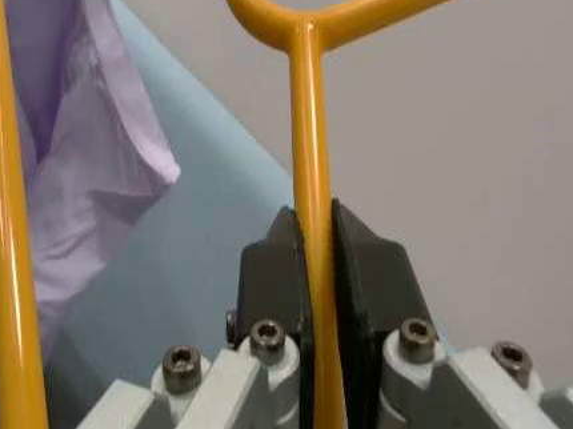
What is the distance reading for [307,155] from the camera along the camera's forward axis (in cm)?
14.1

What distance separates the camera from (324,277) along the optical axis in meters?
0.126

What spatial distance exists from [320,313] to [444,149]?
63.0 centimetres

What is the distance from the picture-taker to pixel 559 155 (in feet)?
2.115

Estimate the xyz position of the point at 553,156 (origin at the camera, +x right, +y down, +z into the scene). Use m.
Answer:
(0.392, -0.063, 0.647)

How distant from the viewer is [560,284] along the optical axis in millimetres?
642

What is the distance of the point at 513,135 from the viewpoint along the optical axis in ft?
2.181

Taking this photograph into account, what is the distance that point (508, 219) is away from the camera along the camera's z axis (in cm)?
66.5

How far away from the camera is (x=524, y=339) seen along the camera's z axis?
25.64 inches

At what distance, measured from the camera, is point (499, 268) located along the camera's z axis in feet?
2.190

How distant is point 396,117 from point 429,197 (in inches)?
4.36

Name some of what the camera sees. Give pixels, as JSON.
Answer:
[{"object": "hanger", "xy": [311, 91]}]

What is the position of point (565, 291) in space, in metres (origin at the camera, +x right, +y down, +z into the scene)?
(0.409, 0.085, 0.640)
